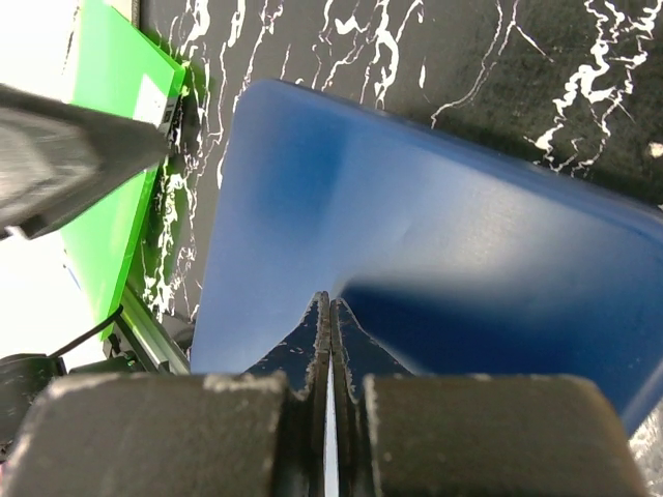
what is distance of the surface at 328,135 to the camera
About 146 millimetres from the camera.
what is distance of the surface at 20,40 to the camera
About 478 millimetres from the camera.
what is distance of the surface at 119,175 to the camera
About 159 millimetres from the camera.
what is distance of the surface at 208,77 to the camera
About 321 millimetres from the camera.
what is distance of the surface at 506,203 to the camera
About 106 millimetres from the camera.
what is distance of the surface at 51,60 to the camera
About 505 millimetres from the camera.
